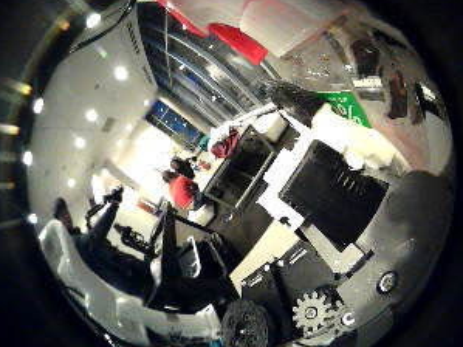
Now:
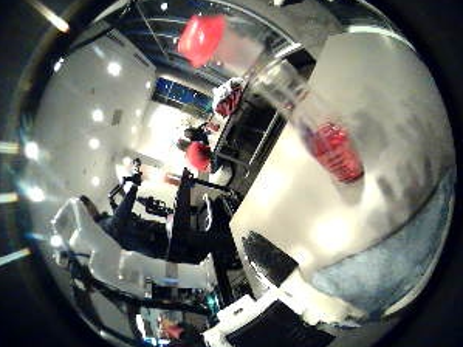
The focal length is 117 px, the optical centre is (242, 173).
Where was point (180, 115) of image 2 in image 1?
[167, 141]
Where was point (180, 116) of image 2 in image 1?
[167, 143]
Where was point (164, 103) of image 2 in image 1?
[156, 125]
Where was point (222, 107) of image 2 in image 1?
[218, 149]
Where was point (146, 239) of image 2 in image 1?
[121, 272]
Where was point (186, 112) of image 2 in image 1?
[174, 140]
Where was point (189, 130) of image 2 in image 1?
[176, 161]
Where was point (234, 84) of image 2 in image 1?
[232, 128]
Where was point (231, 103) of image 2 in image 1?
[227, 146]
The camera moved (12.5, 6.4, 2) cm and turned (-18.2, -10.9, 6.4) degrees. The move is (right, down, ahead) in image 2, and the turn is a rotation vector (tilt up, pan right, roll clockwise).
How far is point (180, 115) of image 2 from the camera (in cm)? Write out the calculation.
Same point in image 1: (167, 141)
Lens distortion: too large to triangulate
Depth by eye ≈ 512.3 cm
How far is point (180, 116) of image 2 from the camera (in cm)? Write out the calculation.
Same point in image 1: (167, 143)
Lens distortion: too large to triangulate
Depth by eye ≈ 513.8 cm
